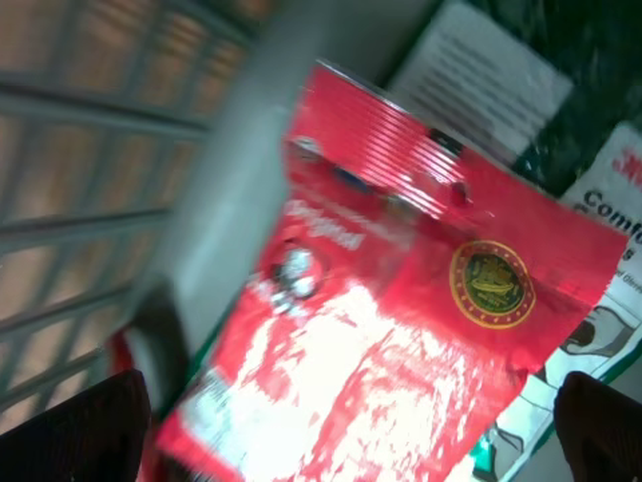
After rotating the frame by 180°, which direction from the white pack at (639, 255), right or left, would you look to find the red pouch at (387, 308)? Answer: Right.
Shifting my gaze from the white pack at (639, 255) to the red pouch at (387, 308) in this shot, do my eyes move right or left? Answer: Left.
